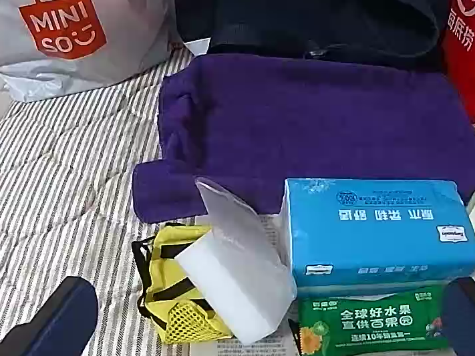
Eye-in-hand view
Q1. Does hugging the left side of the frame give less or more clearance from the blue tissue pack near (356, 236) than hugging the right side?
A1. more

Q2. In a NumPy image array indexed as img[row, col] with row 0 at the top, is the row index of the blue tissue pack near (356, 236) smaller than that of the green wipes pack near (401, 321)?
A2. yes

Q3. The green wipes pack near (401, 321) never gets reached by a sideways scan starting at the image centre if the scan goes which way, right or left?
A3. left

